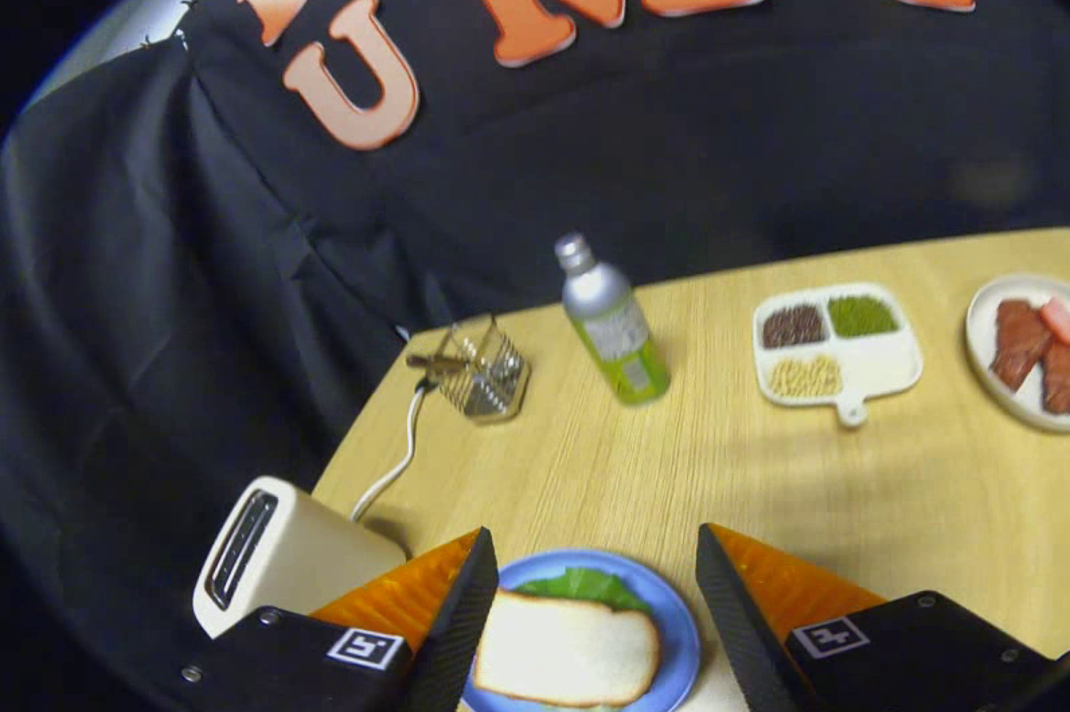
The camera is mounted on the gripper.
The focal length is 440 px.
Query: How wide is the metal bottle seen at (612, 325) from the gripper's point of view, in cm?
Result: I'd say 5.8 centimetres.
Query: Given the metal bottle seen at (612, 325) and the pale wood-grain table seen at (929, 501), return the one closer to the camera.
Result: Should be the pale wood-grain table.
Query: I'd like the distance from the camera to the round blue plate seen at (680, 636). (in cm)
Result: Estimated at 22.9 centimetres.
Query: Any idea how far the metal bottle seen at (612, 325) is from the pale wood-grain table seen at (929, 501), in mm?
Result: 303 millimetres or so.
